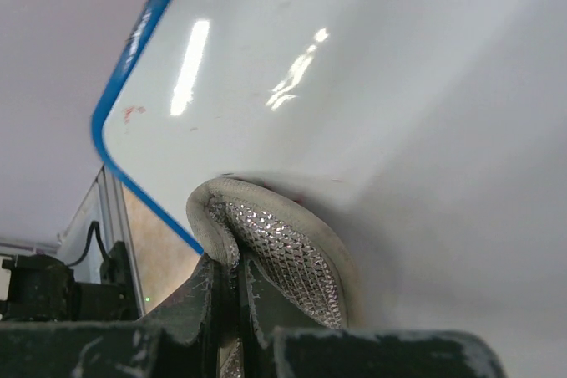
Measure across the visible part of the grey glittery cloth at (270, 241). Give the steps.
Physical size ≈ 6.3 cm
Edge pixels: (190, 195), (339, 280)
Size in pixels = √((339 - 190)² + (280 - 195)²) = 172 px
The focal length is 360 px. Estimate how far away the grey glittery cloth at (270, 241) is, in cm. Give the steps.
Depth = focal length · physical size / size in pixels = 360 · 6.3 / 172 = 13.2 cm
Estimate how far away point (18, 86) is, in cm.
54.2
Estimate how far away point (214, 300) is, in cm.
9.1
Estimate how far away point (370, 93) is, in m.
0.113
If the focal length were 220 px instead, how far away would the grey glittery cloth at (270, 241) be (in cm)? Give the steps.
Depth = focal length · physical size / size in pixels = 220 · 6.3 / 172 = 8.1 cm
